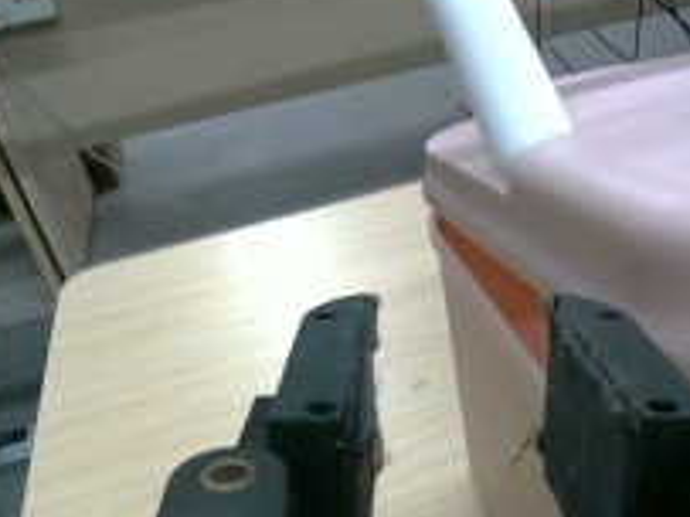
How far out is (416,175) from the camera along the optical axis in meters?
1.936

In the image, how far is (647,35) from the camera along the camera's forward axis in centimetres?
205.4

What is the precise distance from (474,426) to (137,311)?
0.869 feet

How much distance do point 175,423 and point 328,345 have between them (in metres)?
0.295

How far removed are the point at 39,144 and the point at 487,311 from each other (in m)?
1.562

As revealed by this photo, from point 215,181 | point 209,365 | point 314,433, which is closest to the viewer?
point 314,433

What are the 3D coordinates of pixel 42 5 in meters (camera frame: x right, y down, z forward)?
(-0.557, -0.468, 1.446)

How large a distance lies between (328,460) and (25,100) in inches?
64.14

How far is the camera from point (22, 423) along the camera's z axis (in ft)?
4.576

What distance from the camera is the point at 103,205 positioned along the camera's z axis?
7.038 ft

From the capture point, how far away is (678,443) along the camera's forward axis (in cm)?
7.0

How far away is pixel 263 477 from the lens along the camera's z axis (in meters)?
0.067

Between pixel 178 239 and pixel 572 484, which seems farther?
pixel 178 239

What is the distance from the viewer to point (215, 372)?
15.45 inches

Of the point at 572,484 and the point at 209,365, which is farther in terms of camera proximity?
the point at 209,365

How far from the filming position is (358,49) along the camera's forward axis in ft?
5.274

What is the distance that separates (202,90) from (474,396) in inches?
56.95

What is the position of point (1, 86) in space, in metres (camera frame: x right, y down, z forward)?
(-0.666, -0.333, 1.520)

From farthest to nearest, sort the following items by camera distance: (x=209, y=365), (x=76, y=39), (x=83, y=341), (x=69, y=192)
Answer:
1. (x=69, y=192)
2. (x=76, y=39)
3. (x=83, y=341)
4. (x=209, y=365)

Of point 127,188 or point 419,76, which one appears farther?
point 419,76

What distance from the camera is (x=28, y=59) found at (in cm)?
150.1

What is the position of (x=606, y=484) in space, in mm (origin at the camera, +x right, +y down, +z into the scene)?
(28, 24, 76)

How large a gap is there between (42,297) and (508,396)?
5.689ft
